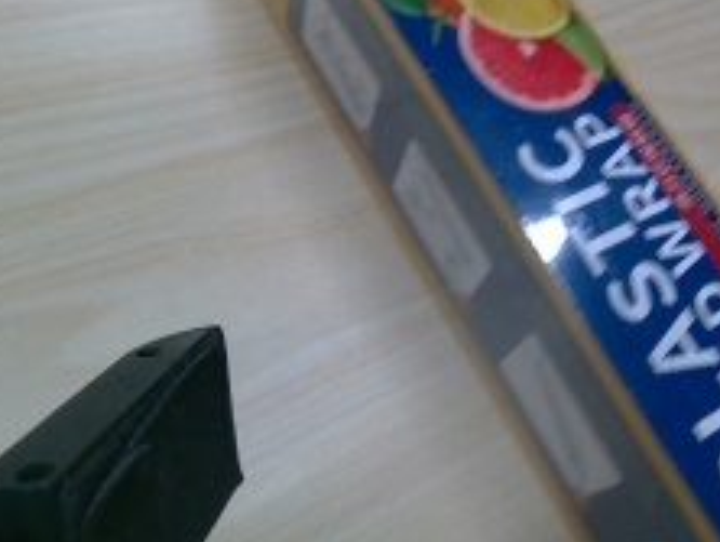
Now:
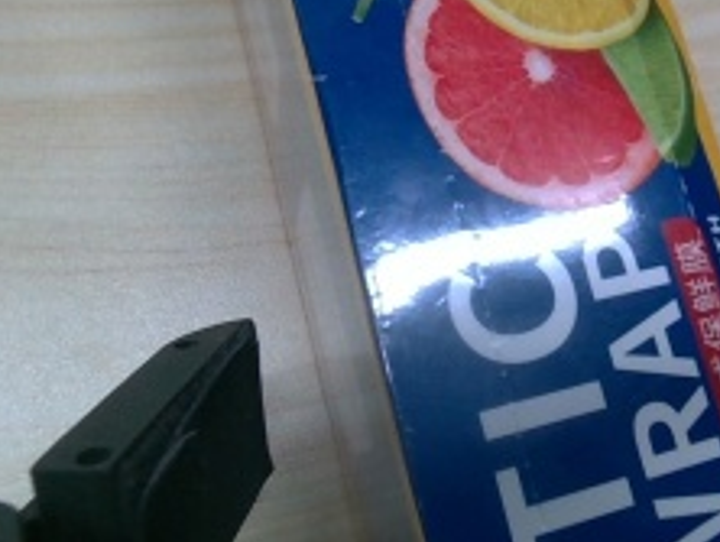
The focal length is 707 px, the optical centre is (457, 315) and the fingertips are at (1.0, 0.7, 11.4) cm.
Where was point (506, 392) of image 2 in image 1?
[556, 196]
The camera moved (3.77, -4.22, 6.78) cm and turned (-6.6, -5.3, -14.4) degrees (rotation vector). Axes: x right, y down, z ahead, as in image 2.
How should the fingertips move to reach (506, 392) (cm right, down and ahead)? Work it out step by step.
In image 1: (556, 196)
Lens distortion: small
Without the rotation = (556, 196) rotated by (6.6, 5.3, 14.4) degrees = (665, 146)
Shift in y = 146 − 392 = -246 px
Pixels from centre = 146 − 315 = -169 px
Depth = (focal length × move down − pixels from centre × move ahead) / shift = (707 × (-4.22) − (-169) × 6.78) / (-246) = (-2983.54 − (-1145.82)) / (-246) = -1837.72 / (-246) = 7.5 cm
Right of the camera = (x − centre x) × depth / focal length = (506 − 457) × 7.5 / 707 = 0.5 cm
Down from the camera = (y − centre y) × depth / focal length = (392 − 315) × 7.5 / 707 = 0.8 cm
Offset = (right, down, depth) − fingertips = (0.5, 0.8, 7.5) − (1.0, 0.7, 11.4) = (-0.5, 0.1, -3.9) cm
Is that point where the fingertips would close? maybe
